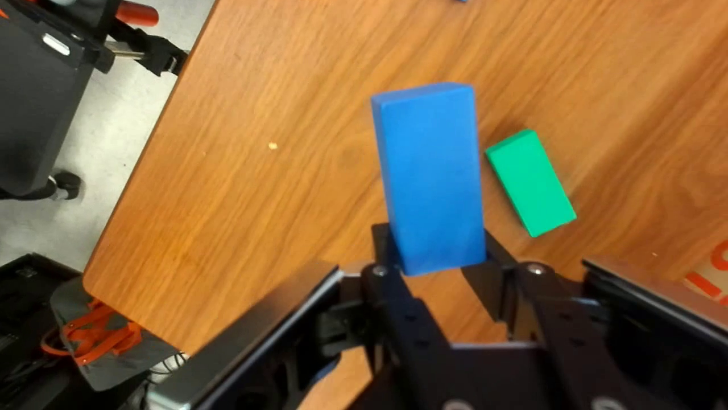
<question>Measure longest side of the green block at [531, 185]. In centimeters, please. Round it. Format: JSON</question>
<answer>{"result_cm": 6}</answer>
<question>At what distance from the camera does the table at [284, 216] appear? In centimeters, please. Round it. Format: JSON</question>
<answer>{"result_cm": 29}</answer>
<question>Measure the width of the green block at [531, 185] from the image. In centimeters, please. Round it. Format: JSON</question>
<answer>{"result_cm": 3}</answer>
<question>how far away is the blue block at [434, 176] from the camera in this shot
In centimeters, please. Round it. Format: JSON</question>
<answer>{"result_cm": 14}</answer>
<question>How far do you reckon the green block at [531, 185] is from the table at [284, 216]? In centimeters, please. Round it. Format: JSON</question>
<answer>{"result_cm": 16}</answer>
